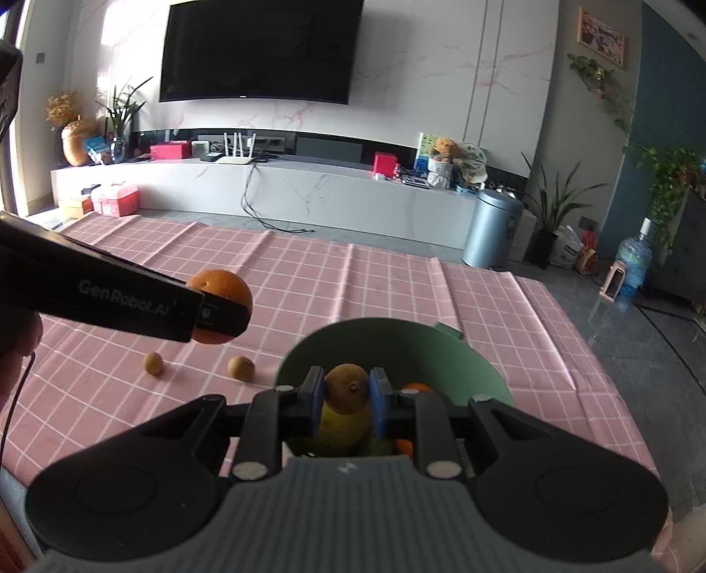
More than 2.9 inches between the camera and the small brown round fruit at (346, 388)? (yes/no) Yes
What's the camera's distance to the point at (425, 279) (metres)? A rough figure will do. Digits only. 0.57
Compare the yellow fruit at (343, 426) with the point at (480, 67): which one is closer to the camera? yellow fruit at (343, 426)
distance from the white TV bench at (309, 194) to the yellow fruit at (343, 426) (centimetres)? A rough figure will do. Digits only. 163
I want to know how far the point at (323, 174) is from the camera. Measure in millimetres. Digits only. 1645
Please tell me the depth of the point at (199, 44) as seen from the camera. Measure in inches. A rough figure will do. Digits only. 53
